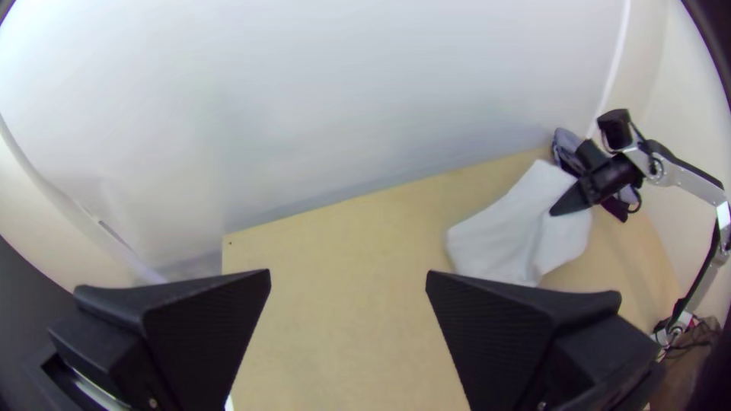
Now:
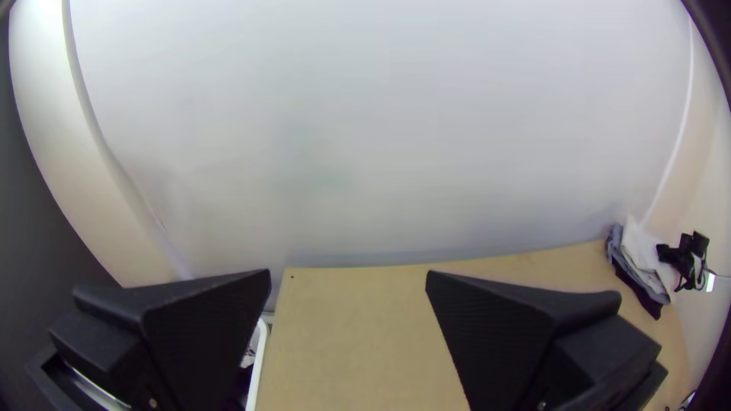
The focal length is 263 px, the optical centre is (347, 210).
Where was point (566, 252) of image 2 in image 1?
[507, 162]
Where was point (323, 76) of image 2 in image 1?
[206, 38]
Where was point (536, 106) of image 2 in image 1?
[441, 18]
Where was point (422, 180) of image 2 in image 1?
[330, 113]
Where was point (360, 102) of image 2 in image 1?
[247, 52]
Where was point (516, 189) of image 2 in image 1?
[437, 105]
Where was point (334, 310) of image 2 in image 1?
[274, 264]
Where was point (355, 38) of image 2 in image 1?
out of view
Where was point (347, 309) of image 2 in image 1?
[286, 259]
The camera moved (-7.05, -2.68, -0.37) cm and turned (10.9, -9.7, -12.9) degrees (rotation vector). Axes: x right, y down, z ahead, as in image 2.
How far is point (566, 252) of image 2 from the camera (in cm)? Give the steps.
Same point in image 1: (507, 162)
Lens distortion: too large to triangulate
Depth by eye ≈ 53.3 cm
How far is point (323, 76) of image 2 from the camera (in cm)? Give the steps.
Same point in image 1: (206, 38)
Lens distortion: too large to triangulate
Depth by eye ≈ 40.6 cm
